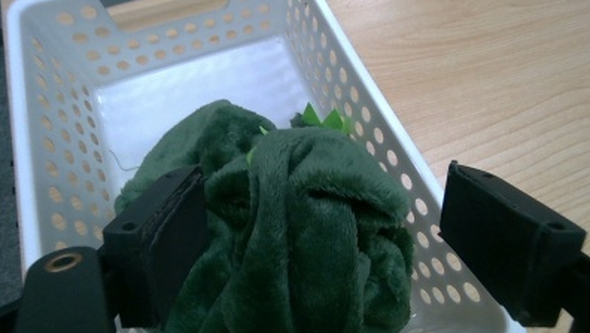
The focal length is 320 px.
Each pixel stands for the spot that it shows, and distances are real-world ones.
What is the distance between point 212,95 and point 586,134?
0.938 feet

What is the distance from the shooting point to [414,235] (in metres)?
0.170

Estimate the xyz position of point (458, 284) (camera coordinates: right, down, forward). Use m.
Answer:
(0.075, 0.055, 0.149)

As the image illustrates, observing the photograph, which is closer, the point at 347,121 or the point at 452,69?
the point at 347,121

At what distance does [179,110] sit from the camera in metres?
0.239

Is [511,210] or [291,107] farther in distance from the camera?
[291,107]

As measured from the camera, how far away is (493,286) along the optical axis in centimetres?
7.7

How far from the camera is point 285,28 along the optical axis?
25.5 centimetres

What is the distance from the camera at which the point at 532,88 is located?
0.262m

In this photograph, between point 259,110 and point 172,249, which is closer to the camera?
point 172,249

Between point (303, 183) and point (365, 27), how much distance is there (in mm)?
219

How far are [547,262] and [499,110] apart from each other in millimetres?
226

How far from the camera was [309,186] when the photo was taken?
0.113m

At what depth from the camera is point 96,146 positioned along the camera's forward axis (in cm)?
21.1

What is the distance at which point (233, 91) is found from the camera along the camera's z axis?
0.247 metres

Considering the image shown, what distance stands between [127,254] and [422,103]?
0.240m

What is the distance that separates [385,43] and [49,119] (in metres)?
0.245

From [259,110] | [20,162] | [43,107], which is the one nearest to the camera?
[20,162]

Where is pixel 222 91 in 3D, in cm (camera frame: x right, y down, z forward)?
(-5.5, -5.8, 24.7)

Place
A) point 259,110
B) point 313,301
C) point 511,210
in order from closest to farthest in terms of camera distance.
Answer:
point 511,210 → point 313,301 → point 259,110

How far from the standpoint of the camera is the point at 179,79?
24.9cm

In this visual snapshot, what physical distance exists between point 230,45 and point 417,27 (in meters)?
0.163

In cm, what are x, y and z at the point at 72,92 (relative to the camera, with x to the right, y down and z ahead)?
(-14.4, -4.8, 20.6)
